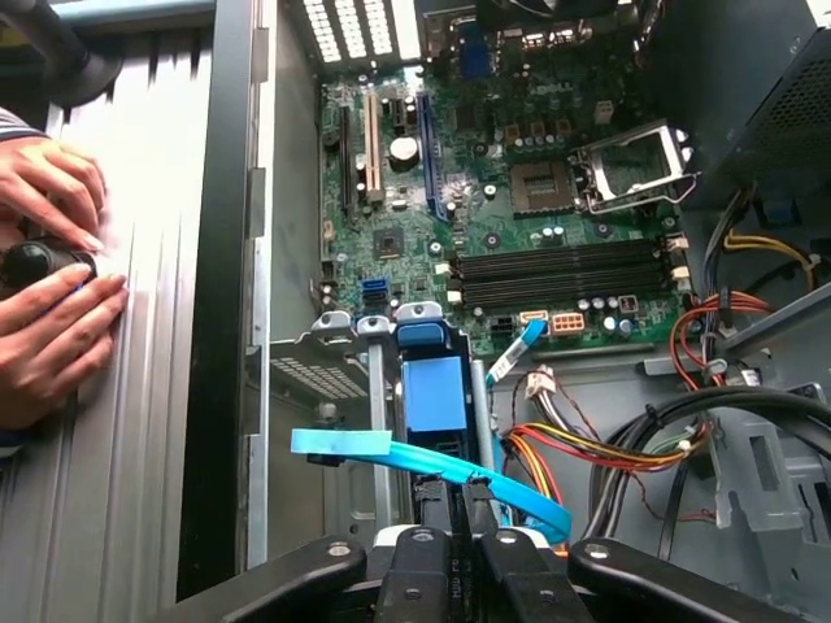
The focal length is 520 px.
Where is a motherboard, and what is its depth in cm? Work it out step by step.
Location: (483, 194)
Edges: (322, 187), (672, 195)
Size in pixels = √((672 − 322)² + (195 − 187)²) = 350 px
Physical size ≈ 24.4 cm
Distance = focal length × physical size / size in pixels = 520 × 24.4 / 350 = 36.3 cm
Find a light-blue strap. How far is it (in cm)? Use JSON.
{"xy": [370, 447], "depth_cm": 15.6}
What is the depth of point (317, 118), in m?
0.399
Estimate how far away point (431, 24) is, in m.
0.377
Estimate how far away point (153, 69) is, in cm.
46.5
